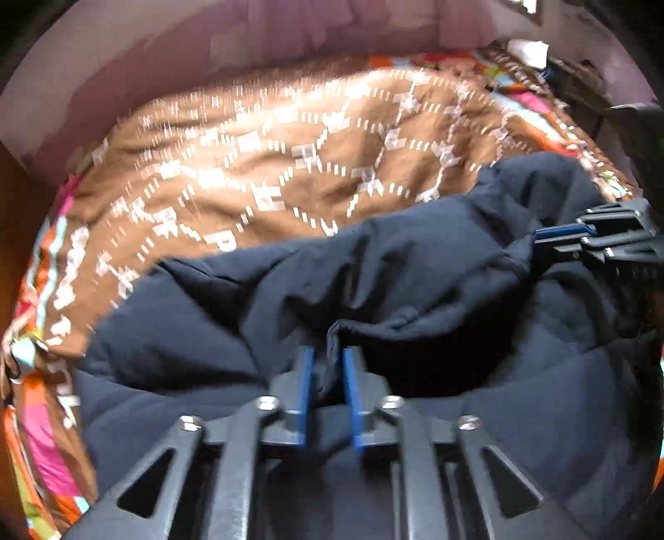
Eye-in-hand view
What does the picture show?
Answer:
A gripper's jaws hold a piece of dark navy fabric over a brown patterned cloth with a colorful border, while another gripper reaches in from the right.
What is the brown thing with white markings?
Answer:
It is a patterned cloth with a multicolored border.
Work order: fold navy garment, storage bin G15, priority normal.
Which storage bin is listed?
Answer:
The storage bin listed is G15.
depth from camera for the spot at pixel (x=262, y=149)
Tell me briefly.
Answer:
It's roughly 24.9cm from the lens.
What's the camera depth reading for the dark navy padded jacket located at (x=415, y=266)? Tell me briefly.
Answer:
The depth is 12.8cm.
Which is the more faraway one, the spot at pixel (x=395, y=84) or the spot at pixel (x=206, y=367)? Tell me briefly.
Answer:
The spot at pixel (x=395, y=84) is farther.
